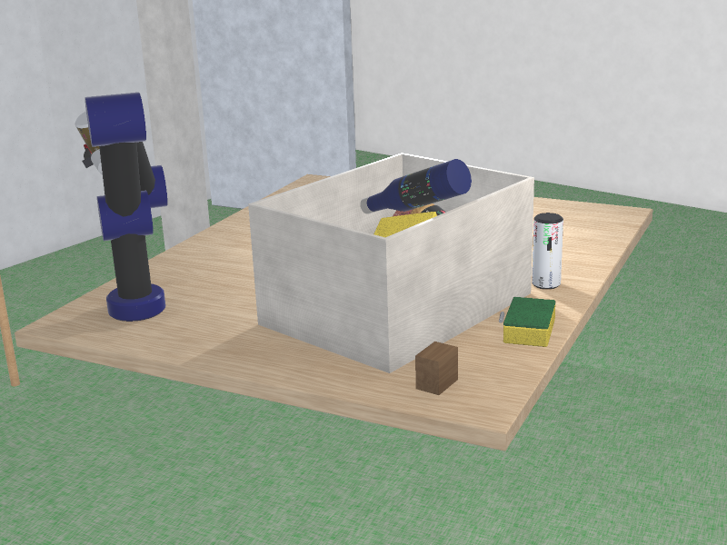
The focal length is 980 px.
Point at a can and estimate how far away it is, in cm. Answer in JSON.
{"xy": [547, 251], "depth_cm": 178.2}
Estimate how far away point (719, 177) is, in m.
4.506
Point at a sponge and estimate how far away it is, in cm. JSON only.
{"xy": [529, 322], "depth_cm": 159.3}
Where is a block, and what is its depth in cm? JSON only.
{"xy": [436, 368], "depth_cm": 143.9}
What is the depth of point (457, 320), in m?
1.635
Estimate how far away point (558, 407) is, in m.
2.921
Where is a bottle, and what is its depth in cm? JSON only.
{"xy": [422, 188], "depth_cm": 165.3}
